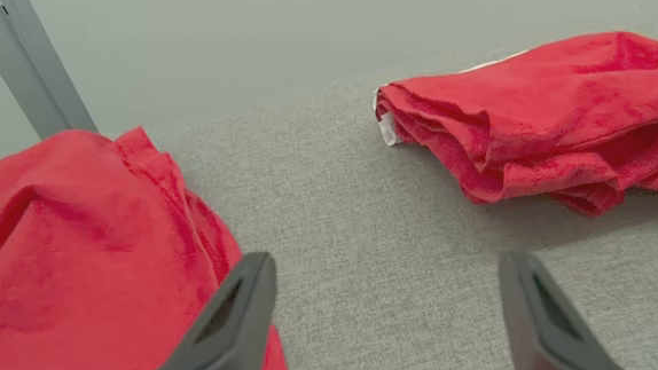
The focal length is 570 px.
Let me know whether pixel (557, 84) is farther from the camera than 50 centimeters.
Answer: nope
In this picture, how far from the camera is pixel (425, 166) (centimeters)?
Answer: roughly 29.8 centimeters
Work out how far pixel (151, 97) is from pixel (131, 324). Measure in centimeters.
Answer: roughly 55.7 centimeters
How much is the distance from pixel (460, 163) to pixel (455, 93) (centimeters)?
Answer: roughly 3.1 centimeters
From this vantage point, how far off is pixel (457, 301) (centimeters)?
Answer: roughly 21.8 centimeters
